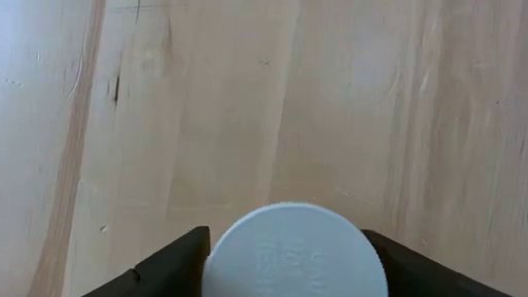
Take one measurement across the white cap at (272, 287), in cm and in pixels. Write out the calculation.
True span: about 4.3 cm
Endpoints: (203, 287), (386, 287)
Span in pixels = 386 - 203 = 183 px
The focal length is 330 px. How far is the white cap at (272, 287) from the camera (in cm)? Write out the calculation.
Depth = focal length * true span / span in pixels = 330 * 4.3 / 183 = 7.8 cm
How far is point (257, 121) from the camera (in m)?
0.14
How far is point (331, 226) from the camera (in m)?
0.08
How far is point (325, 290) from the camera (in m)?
0.08
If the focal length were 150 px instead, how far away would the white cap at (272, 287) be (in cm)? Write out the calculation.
Depth = focal length * true span / span in pixels = 150 * 4.3 / 183 = 3.5 cm
